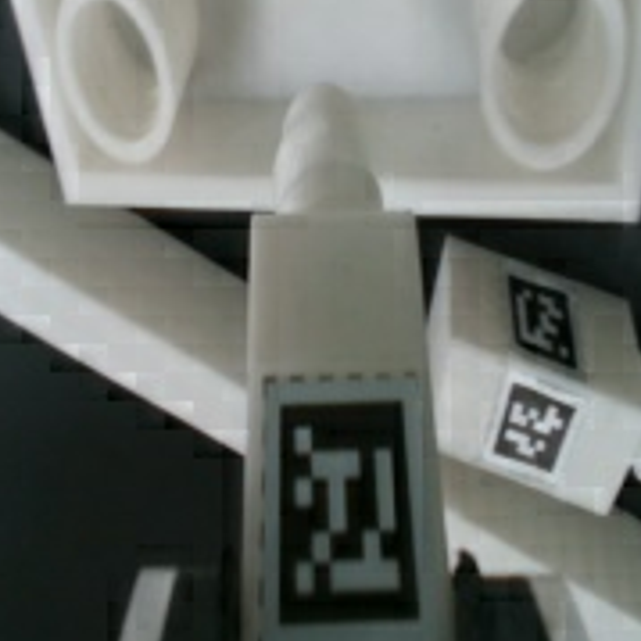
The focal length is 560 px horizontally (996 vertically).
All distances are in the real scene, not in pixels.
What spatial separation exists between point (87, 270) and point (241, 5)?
7.8 centimetres

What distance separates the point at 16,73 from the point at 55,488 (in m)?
0.140

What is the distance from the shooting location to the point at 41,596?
0.340m

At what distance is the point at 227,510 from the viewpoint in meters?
0.279

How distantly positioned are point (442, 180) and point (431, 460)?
0.288ft

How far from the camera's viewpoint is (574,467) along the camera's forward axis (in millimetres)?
191

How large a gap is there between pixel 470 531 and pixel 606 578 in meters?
0.055

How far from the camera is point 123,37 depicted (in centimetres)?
18.0

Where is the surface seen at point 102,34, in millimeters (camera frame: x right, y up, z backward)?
(-67, 49, -172)

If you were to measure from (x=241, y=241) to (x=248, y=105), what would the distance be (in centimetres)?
3.7

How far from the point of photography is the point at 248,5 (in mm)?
172

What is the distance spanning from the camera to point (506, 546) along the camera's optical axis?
0.212 m

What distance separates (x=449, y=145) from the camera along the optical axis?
0.542 ft

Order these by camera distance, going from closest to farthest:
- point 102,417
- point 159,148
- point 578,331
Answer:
point 159,148 → point 578,331 → point 102,417

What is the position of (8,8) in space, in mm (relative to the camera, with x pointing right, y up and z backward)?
(-104, 58, -187)

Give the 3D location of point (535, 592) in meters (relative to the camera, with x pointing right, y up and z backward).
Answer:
(0.030, -0.022, -0.081)

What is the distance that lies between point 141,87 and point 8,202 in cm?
6.0

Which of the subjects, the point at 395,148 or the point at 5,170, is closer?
the point at 395,148

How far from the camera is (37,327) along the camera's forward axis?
0.668ft

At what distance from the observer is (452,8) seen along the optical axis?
164 millimetres

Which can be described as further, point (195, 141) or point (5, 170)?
point (5, 170)

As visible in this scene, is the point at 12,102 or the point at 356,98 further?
the point at 12,102

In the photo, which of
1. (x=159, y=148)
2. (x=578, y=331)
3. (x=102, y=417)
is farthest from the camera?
(x=102, y=417)
